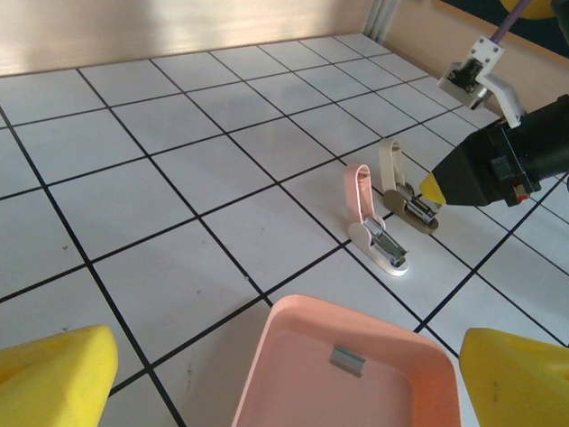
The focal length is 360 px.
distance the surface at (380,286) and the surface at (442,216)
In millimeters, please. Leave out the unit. 145
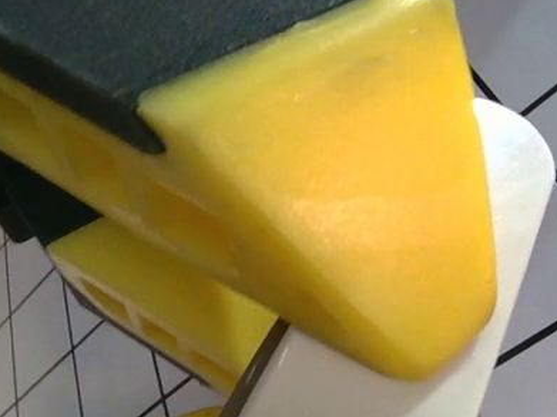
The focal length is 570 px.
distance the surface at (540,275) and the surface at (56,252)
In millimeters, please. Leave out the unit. 229
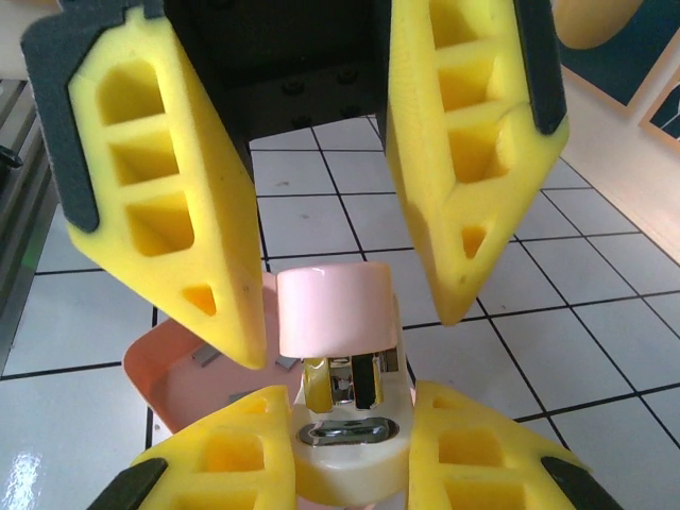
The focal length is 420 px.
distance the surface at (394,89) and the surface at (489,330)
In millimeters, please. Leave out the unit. 354
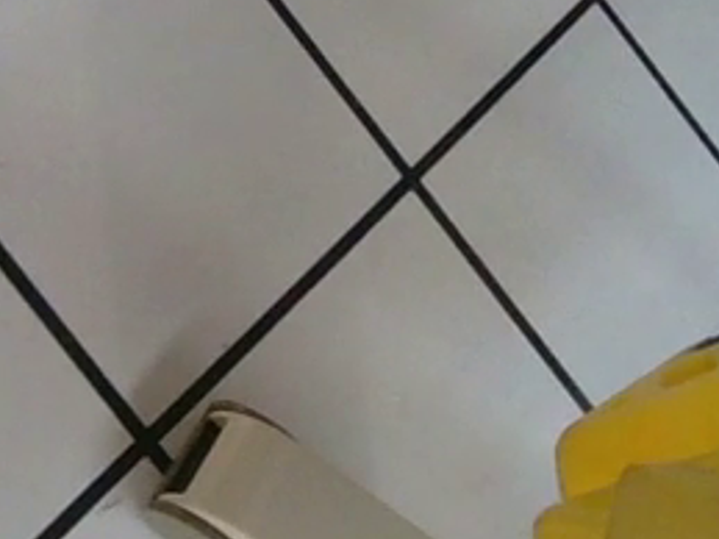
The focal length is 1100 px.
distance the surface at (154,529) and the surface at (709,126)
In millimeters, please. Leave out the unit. 220
